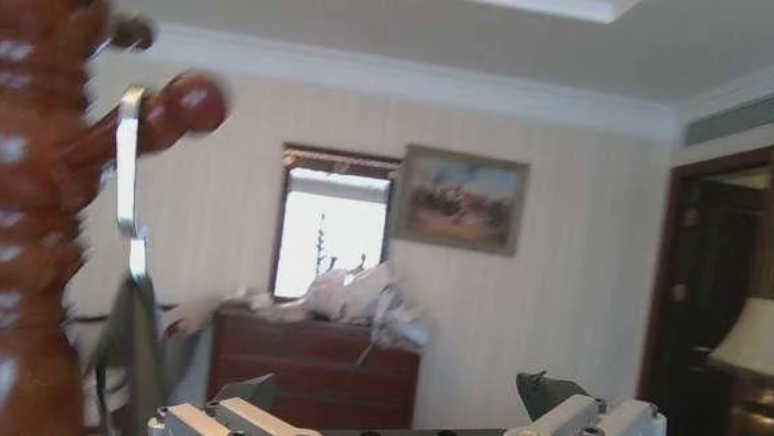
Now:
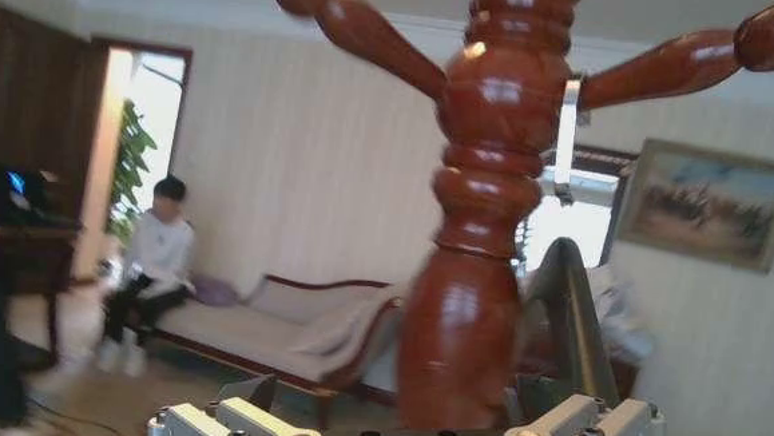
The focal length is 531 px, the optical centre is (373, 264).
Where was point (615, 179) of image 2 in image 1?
[386, 183]
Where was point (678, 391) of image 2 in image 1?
[457, 367]
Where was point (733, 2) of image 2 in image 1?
[457, 25]
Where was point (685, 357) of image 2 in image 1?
[459, 337]
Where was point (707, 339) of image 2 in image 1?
[475, 318]
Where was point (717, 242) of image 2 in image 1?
[473, 233]
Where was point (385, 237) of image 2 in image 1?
[168, 256]
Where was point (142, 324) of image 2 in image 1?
out of view
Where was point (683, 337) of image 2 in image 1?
[456, 319]
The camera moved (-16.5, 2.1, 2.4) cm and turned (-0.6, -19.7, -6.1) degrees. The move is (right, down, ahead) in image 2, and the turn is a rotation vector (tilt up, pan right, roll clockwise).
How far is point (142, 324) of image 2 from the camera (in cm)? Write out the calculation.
Same point in image 1: out of view, so can't triangulate
Estimated depth ≈ 310.2 cm
